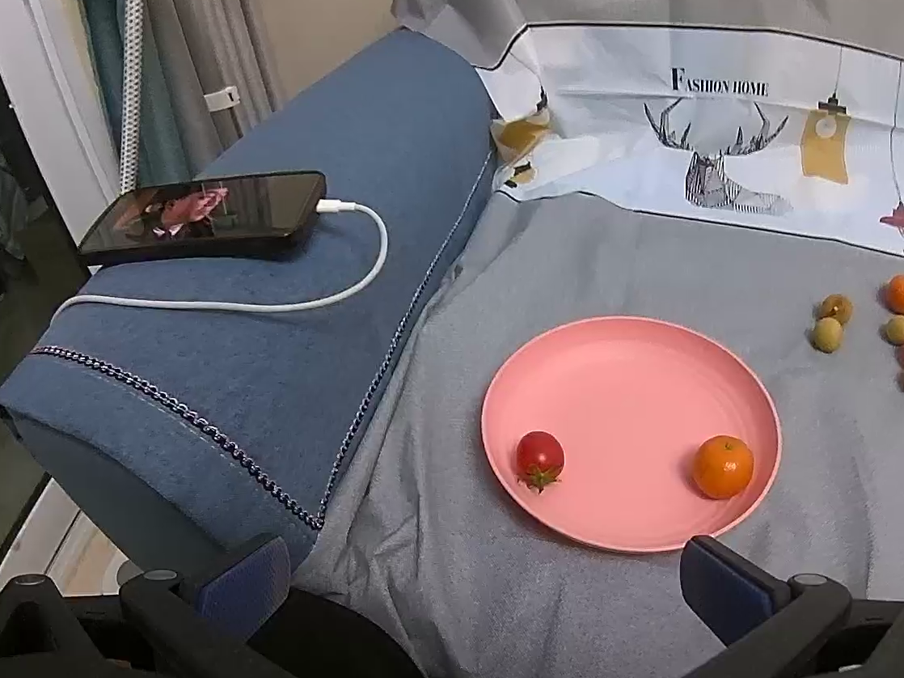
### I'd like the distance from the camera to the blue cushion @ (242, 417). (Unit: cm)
around 27.8 cm

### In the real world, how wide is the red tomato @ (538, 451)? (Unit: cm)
around 3.3 cm

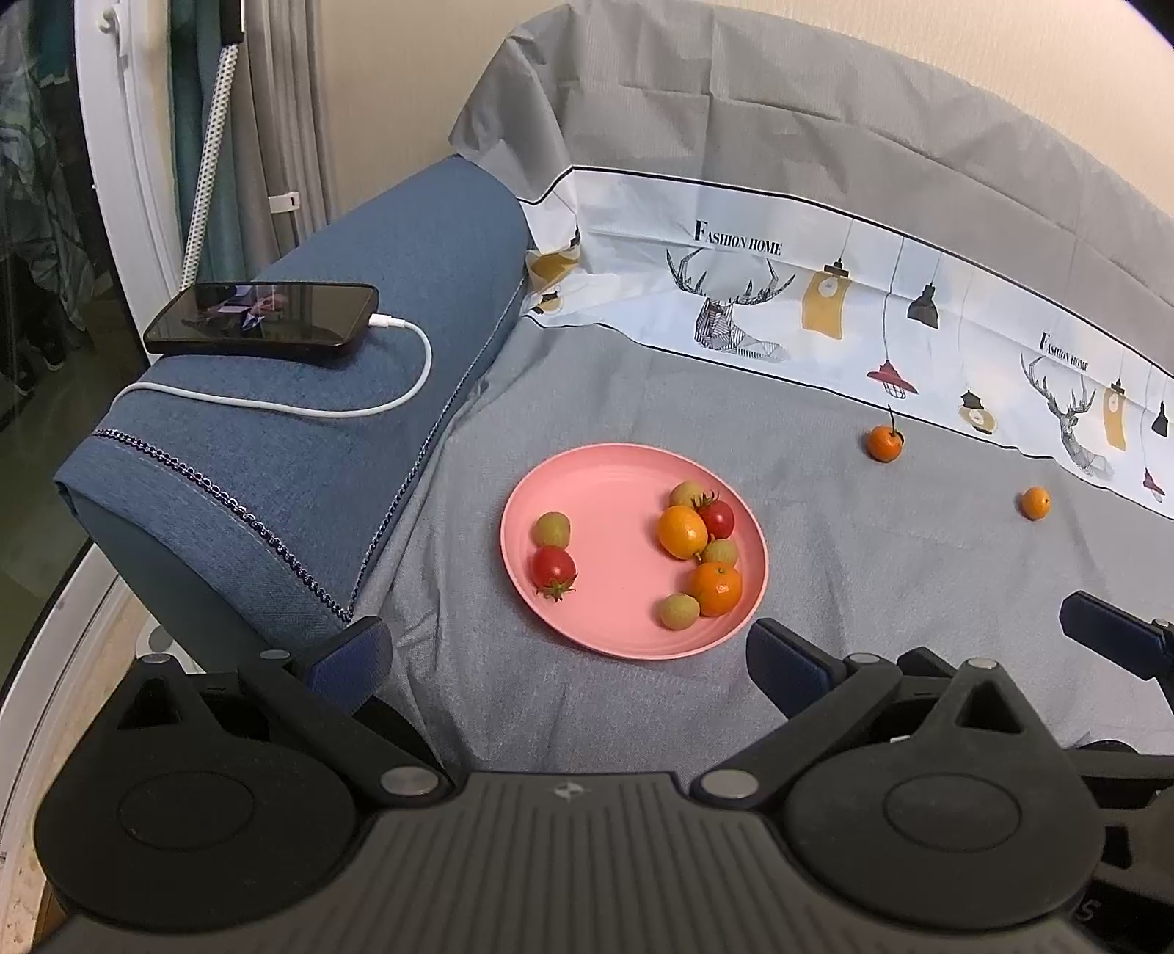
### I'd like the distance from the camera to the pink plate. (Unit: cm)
around 44.3 cm

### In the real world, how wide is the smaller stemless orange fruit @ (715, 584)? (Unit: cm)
around 3.9 cm

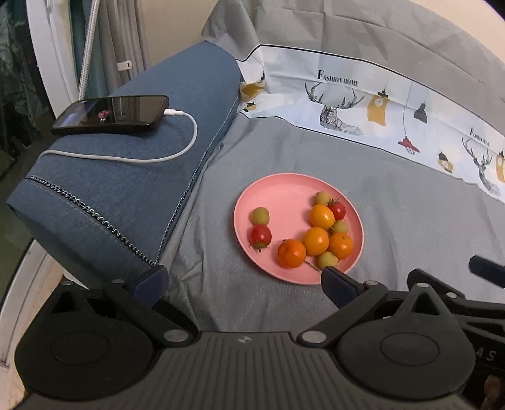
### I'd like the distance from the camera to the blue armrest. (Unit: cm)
around 19.1 cm

